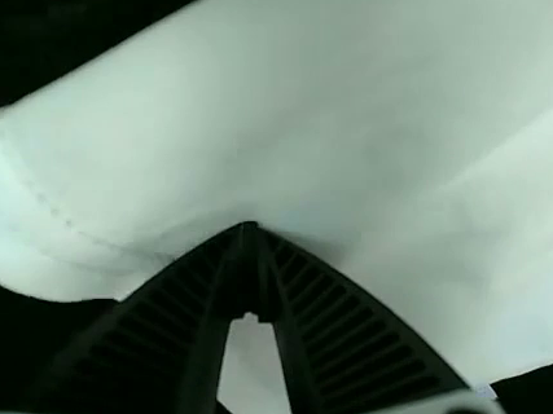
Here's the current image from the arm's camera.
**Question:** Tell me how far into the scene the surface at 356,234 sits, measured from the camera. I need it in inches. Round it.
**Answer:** ~6 inches

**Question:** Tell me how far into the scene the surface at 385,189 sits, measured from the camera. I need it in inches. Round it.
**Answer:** ~6 inches

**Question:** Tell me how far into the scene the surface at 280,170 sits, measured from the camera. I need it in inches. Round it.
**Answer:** ~6 inches

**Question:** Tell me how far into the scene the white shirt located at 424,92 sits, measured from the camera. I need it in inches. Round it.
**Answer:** ~5 inches

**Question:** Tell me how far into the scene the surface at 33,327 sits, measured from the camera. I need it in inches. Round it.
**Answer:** ~6 inches

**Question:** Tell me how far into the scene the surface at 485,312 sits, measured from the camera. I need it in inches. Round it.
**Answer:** ~7 inches

